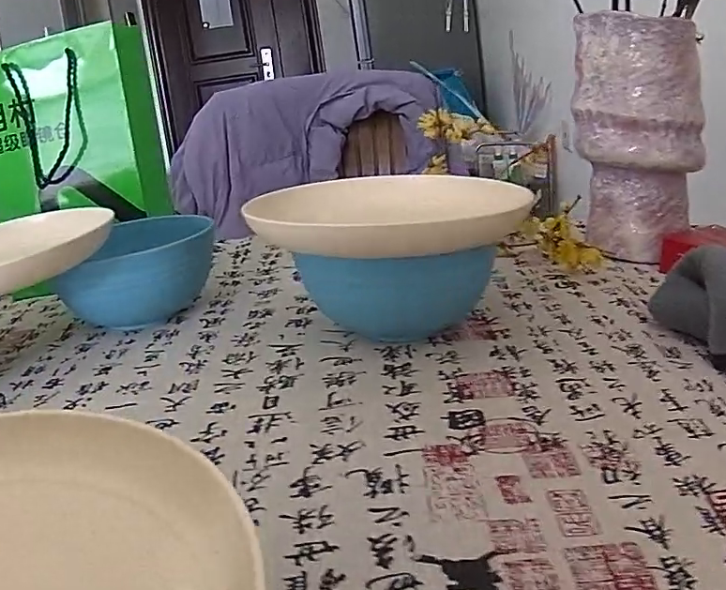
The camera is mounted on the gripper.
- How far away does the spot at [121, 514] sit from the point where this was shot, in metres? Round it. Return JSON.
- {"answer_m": 0.18}
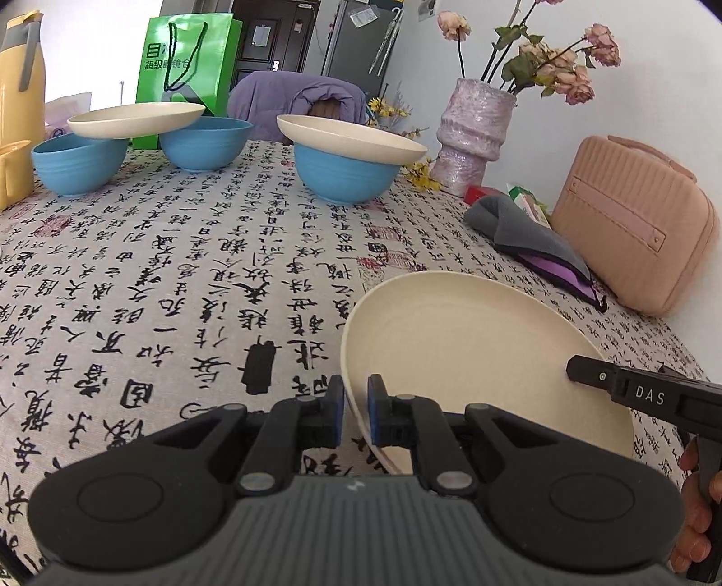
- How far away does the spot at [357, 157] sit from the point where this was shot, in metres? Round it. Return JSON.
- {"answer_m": 0.34}
